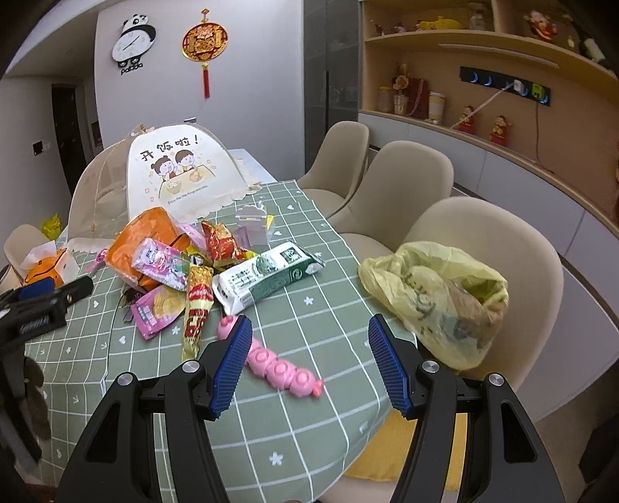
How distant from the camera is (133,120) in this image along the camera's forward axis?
4.218 ft

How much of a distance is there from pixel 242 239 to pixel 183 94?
1821 mm

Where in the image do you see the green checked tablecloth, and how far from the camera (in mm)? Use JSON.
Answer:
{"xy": [309, 425], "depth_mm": 203}

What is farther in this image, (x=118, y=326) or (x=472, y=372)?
(x=472, y=372)

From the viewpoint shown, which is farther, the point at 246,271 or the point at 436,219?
the point at 436,219

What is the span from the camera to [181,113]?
1.455 meters

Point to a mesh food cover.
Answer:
(170, 174)

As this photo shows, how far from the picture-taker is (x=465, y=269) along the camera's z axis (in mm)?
341

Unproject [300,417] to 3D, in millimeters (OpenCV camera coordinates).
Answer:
(-10, 163, 210)

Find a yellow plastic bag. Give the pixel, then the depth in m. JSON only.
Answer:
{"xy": [437, 298], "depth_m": 0.272}

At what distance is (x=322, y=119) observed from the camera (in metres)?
1.597

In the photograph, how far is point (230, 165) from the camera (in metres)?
0.610

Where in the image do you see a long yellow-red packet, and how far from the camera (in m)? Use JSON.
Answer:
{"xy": [197, 305], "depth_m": 0.271}

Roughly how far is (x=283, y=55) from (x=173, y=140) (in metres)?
1.713

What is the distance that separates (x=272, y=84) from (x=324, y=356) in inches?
82.94

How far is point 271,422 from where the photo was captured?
0.673 ft

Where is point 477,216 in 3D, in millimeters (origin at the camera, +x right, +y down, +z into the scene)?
(329, -87, 381)

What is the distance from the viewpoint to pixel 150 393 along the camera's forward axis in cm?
6.1

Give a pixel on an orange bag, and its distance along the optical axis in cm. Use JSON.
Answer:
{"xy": [145, 233], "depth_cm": 33.0}

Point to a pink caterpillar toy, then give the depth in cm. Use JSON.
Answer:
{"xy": [278, 367], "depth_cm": 23.1}

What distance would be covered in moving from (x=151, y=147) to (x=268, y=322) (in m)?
0.532

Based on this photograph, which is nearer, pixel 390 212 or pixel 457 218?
pixel 457 218

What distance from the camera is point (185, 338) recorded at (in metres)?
0.248
